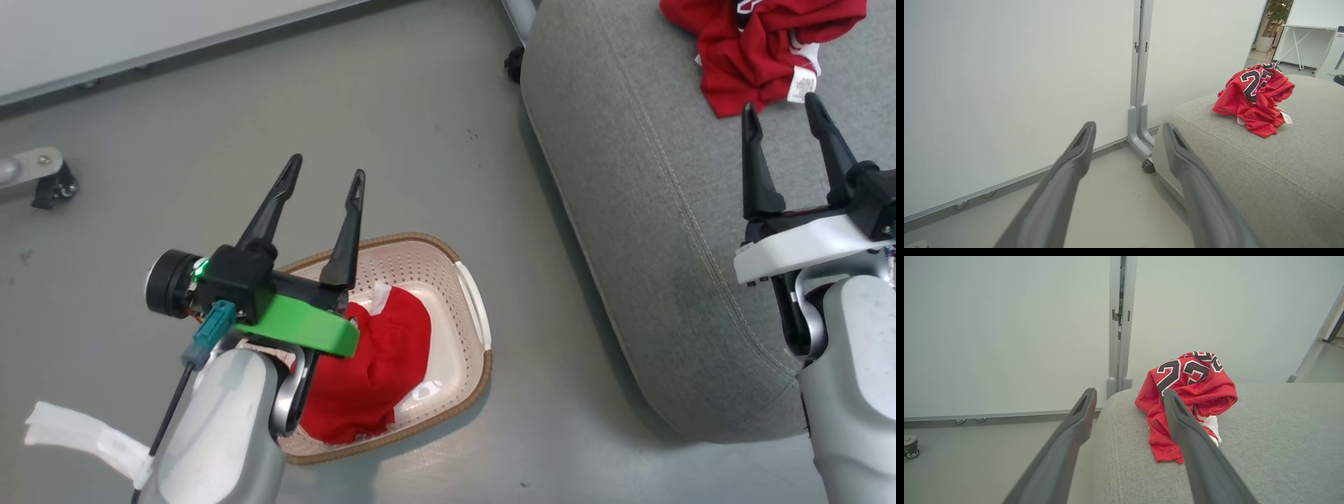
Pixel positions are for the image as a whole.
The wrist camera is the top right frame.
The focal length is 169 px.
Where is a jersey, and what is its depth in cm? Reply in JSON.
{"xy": [1254, 100], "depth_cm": 38.2}
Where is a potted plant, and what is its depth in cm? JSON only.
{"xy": [1277, 14], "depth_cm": 360.5}
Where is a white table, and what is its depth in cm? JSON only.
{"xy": [1306, 29], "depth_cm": 263.6}
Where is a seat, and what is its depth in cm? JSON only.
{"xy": [1247, 171], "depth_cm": 33.9}
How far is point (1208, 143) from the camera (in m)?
0.411
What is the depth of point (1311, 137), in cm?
35.5
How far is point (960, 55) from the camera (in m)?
0.371
